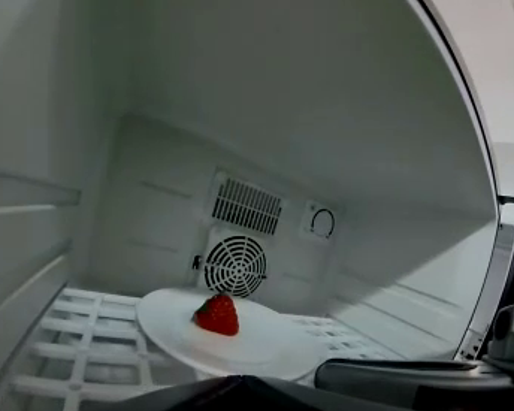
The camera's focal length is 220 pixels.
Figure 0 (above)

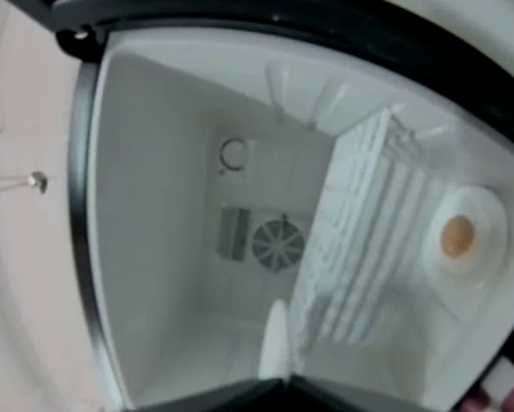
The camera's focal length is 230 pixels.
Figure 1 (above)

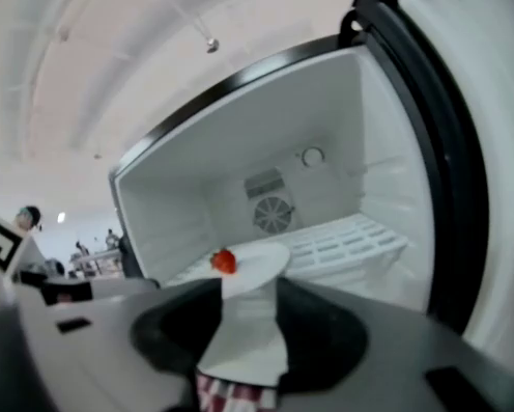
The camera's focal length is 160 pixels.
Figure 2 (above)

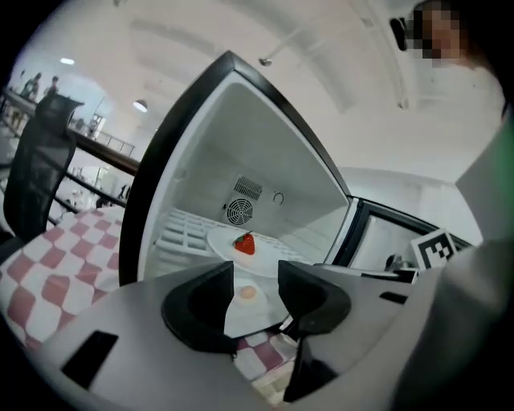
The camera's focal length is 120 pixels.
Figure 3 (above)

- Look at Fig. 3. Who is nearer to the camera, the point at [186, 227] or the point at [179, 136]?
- the point at [179, 136]
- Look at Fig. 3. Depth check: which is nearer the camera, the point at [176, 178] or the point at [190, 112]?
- the point at [190, 112]
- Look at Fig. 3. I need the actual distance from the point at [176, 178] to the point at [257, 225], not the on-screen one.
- 0.315 m
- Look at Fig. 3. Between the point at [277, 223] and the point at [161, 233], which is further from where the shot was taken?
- the point at [277, 223]
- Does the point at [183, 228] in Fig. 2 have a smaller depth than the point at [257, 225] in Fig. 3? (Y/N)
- Y
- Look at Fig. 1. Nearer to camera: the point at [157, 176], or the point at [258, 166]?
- the point at [157, 176]
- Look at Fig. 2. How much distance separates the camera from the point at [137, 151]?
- 0.168 m
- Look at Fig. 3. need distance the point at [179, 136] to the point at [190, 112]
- 0.023 m
